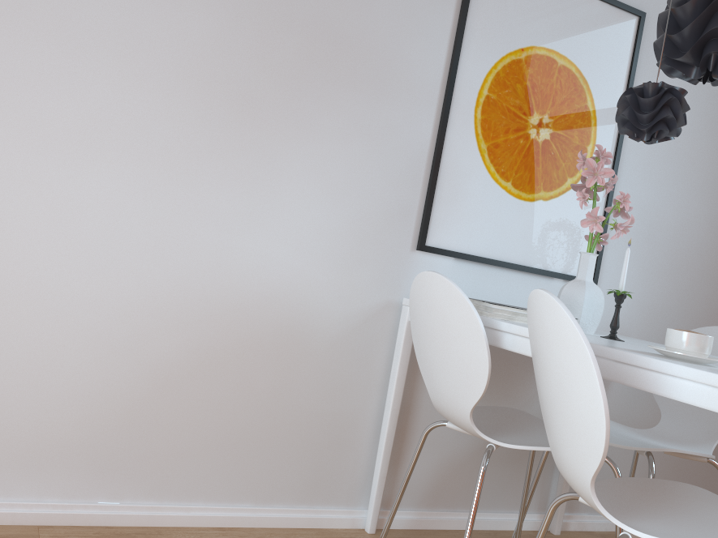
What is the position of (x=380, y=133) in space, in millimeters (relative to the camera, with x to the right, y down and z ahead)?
(70, -437, 2308)

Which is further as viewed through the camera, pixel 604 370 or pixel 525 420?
pixel 525 420

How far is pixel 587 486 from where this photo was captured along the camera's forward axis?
1.43 metres

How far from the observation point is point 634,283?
287cm

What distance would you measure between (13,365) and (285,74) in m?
1.13

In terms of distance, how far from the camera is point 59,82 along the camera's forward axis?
73.1 inches

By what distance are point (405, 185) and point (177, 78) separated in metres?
0.81

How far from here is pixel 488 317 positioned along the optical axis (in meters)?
2.03

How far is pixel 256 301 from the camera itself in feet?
7.11

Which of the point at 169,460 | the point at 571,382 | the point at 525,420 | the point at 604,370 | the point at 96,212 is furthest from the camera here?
the point at 525,420

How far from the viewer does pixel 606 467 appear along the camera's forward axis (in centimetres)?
289

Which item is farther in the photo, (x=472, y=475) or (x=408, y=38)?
(x=472, y=475)

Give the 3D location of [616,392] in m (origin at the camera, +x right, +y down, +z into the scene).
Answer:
(1.00, 0.48, 2.88)

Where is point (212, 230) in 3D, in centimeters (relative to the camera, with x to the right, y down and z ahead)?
(-43, -11, 208)

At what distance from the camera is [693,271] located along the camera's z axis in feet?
9.89

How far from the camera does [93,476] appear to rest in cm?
199

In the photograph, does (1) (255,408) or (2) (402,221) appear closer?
(1) (255,408)

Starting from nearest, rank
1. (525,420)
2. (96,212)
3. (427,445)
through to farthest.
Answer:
1. (96,212)
2. (525,420)
3. (427,445)

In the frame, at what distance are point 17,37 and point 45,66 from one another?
0.31ft

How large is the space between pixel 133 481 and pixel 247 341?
0.51 meters

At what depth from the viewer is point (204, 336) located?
2.10 meters

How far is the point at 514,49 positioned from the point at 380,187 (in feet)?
2.33

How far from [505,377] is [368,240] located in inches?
29.6
